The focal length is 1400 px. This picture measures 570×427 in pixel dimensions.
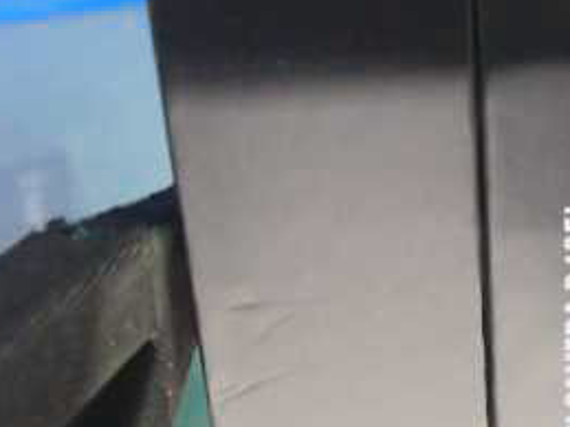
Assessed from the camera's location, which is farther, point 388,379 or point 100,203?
point 100,203

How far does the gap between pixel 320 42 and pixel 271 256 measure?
0.023 m

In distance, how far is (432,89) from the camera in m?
0.133

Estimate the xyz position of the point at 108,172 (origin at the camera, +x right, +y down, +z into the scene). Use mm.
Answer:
(-56, -13, 456)

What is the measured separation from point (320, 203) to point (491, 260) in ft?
0.061

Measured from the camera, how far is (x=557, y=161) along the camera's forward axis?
5.37 inches

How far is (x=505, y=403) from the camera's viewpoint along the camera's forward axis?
14.9cm

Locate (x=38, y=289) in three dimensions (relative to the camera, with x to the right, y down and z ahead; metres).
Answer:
(-0.021, 0.006, 0.122)

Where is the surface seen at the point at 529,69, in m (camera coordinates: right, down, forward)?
(0.023, -0.014, 0.132)

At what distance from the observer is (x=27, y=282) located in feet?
0.406

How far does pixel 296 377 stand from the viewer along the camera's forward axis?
14.8cm

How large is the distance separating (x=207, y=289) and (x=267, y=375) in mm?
12

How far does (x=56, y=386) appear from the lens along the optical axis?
0.380 ft

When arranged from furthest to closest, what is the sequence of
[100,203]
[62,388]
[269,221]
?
[100,203] > [269,221] > [62,388]

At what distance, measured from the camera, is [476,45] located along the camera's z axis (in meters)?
0.131

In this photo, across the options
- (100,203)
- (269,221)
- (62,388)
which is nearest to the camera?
(62,388)

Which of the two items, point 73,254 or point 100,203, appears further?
point 100,203

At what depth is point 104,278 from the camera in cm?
12.7

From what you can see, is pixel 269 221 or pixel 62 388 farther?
pixel 269 221

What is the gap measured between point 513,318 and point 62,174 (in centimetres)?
32.4

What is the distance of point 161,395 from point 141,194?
1.044 ft

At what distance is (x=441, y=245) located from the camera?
14.1cm
